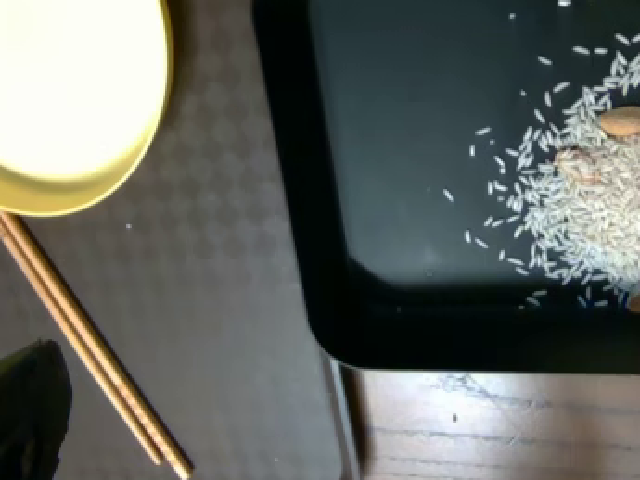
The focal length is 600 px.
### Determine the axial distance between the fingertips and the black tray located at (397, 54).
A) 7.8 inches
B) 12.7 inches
A)

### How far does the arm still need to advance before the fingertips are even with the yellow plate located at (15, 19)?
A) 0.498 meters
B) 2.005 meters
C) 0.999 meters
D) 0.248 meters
D)

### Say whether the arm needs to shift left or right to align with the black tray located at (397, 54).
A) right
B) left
A)

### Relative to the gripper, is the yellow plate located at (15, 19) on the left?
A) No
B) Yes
B)

